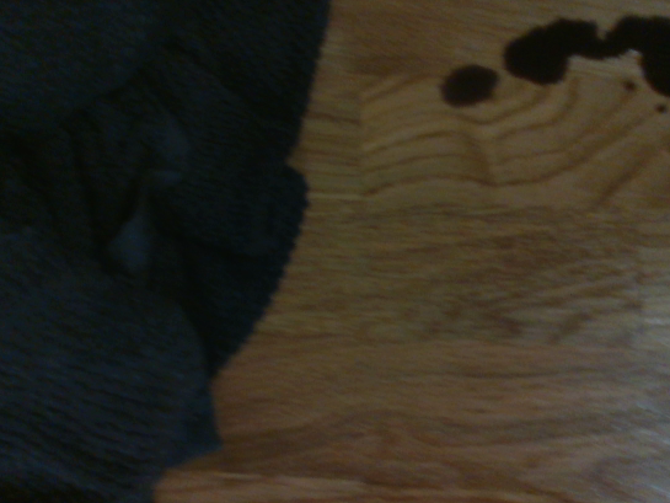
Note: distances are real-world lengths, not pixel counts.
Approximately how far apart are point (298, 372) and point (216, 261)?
0.046 m

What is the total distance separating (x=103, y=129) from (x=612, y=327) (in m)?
0.180

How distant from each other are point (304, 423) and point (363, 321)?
0.129 feet

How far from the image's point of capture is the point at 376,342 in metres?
0.252

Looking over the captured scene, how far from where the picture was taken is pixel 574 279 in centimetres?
25.3

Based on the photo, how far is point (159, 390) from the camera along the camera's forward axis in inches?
8.67

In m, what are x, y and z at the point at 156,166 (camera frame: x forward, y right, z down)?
(0.245, -0.059, -0.028)

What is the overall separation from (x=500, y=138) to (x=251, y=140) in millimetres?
87

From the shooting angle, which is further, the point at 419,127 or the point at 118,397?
the point at 419,127

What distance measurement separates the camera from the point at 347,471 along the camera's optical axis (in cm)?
24.5

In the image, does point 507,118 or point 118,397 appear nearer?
point 118,397

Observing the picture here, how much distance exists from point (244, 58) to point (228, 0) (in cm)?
2.2

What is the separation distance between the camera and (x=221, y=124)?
0.250m

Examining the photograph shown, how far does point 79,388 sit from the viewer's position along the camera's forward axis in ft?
0.695

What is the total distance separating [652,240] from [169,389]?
0.165 metres

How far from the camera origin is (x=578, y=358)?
0.815ft

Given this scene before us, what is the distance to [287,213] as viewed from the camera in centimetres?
25.4

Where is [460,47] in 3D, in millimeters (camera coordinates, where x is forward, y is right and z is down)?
(269, 45, -73)

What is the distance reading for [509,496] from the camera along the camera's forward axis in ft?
0.792

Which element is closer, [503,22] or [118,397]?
[118,397]

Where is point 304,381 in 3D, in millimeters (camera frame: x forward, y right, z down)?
(251, -10, 44)
